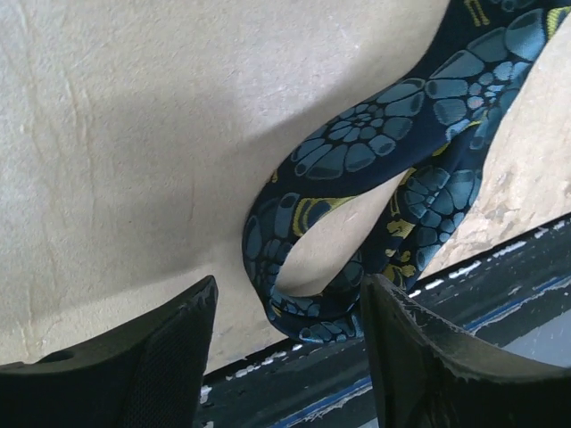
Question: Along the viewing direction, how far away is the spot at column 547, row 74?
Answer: 18.4 cm

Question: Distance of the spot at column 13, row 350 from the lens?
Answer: 15.0 cm

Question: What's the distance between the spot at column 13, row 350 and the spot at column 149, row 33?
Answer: 12.6 cm

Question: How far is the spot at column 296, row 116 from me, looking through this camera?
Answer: 14.5 cm

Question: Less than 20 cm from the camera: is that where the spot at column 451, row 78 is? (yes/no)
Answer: yes

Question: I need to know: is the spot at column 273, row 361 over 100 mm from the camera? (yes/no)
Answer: yes

